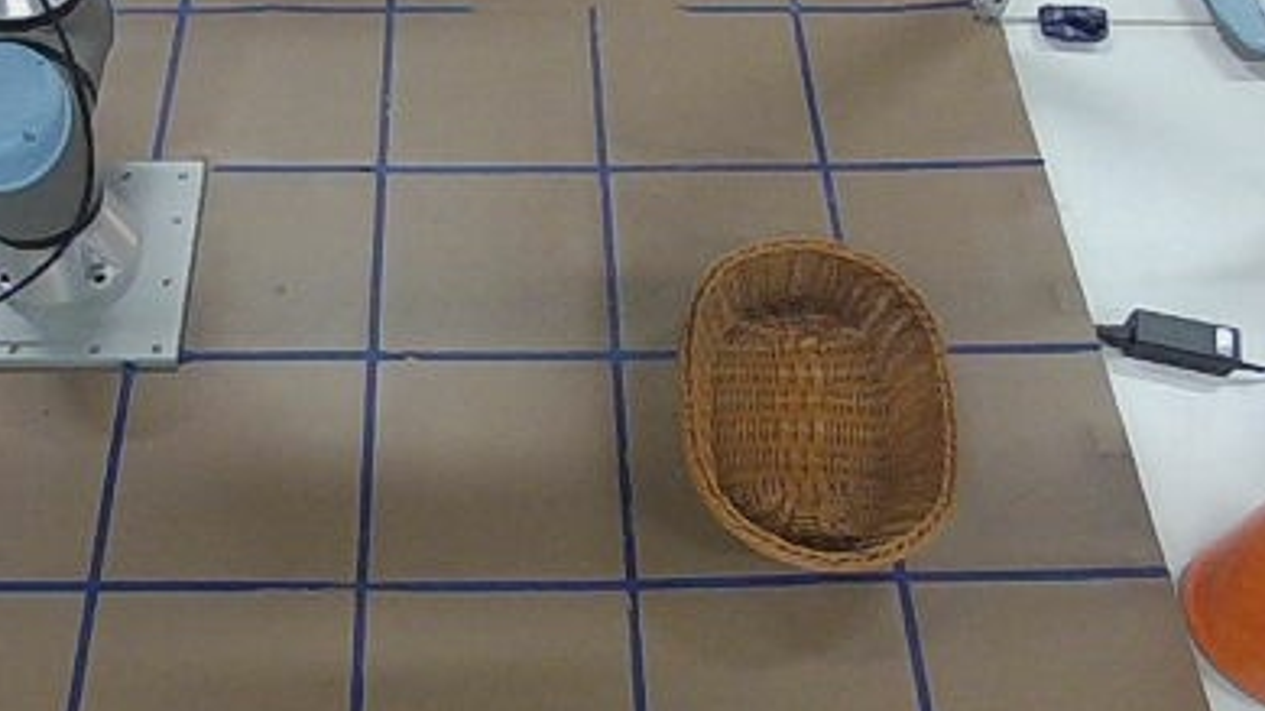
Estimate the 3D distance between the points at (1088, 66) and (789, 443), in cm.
74.0
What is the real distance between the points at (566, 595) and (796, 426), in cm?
27.2
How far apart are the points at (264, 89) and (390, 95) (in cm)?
14.4
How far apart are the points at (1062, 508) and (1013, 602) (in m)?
0.109
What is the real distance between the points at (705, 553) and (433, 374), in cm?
31.4
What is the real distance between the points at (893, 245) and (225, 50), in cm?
78.2
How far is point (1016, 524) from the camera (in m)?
1.085
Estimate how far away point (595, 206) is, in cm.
127.9
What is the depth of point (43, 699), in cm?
101.3
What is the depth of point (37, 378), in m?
1.172
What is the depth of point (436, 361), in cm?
118.1
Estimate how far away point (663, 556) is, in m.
1.075
